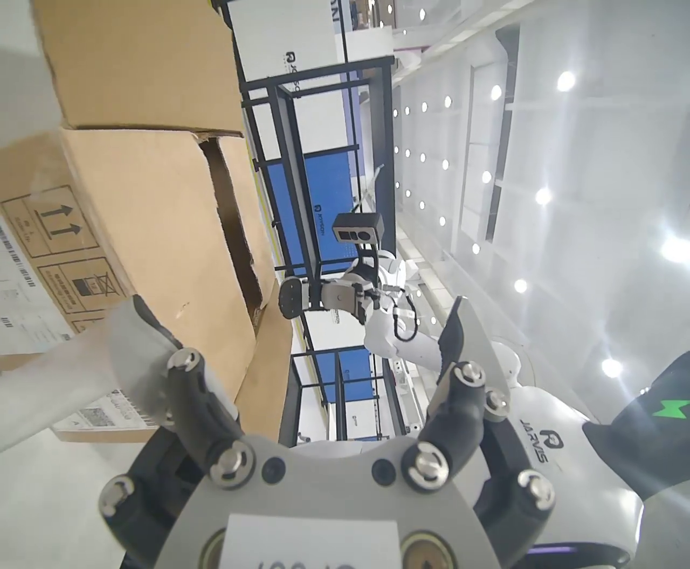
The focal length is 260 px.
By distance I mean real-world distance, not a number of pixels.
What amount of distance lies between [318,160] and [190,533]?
315.5 centimetres

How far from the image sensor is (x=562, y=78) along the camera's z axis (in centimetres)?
312.3

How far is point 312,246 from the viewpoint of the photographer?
1.266 m

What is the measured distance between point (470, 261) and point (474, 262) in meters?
0.091

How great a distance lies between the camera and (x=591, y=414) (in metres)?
3.932

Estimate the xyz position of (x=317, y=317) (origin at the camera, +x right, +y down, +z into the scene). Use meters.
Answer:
(-0.182, 0.423, 3.938)

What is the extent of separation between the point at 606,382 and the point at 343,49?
5750mm

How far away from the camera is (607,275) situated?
3.390m

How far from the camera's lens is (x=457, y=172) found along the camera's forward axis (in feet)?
16.677

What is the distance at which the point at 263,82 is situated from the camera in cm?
71.6

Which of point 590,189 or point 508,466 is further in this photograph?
point 590,189

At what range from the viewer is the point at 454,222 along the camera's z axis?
549.3cm

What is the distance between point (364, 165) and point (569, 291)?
12.548ft

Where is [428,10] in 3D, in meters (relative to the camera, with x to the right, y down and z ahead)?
(1.631, -4.589, 3.877)

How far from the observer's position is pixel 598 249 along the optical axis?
3.414 meters

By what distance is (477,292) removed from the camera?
5.478 metres

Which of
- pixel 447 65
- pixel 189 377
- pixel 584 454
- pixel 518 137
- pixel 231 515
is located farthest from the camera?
pixel 447 65

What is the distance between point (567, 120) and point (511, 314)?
10.843 feet

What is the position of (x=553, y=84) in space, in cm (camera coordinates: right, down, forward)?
(310.2, -283.0, 323.5)

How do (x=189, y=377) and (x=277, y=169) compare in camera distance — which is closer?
(x=189, y=377)

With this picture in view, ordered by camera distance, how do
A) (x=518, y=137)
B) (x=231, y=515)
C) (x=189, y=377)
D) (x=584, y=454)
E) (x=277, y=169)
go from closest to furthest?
(x=231, y=515) → (x=189, y=377) → (x=584, y=454) → (x=277, y=169) → (x=518, y=137)

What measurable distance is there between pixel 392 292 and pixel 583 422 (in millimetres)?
410

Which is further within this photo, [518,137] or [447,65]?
[447,65]
